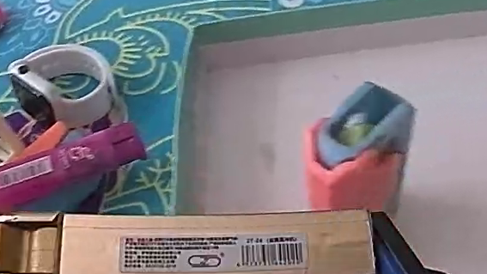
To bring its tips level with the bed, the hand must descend 7.7 cm.
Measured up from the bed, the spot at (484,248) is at 0.0 cm.
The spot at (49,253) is 10.6 cm above the bed.
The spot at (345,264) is 9.6 cm above the bed.
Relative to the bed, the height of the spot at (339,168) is 6.3 cm.
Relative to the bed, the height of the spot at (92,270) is 10.4 cm.
